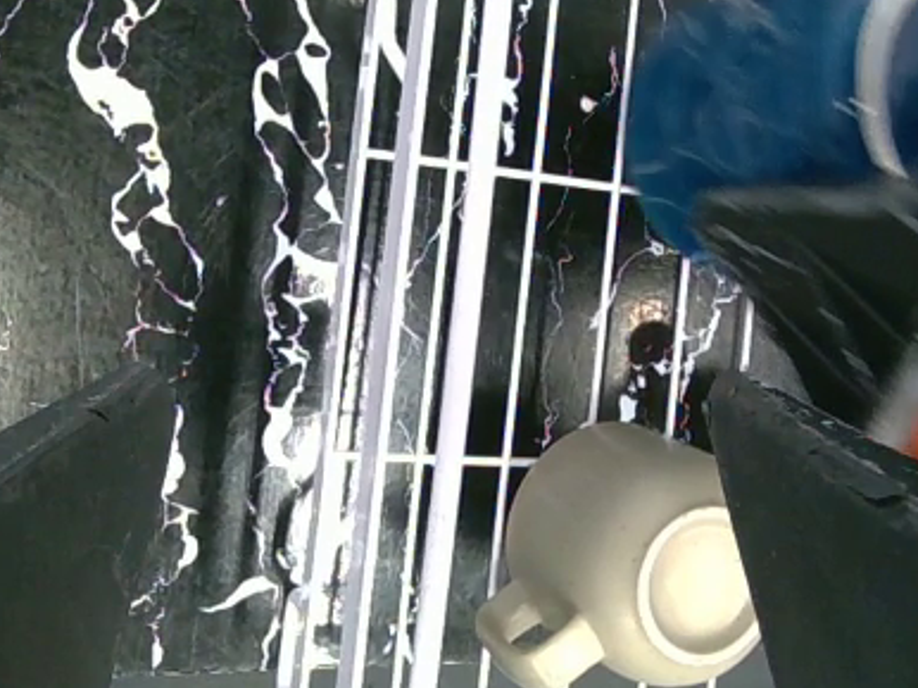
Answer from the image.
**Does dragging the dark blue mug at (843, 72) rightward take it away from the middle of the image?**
Yes

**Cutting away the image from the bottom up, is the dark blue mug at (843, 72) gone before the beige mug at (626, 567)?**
No

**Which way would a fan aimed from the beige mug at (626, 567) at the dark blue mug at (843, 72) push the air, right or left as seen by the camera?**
Right

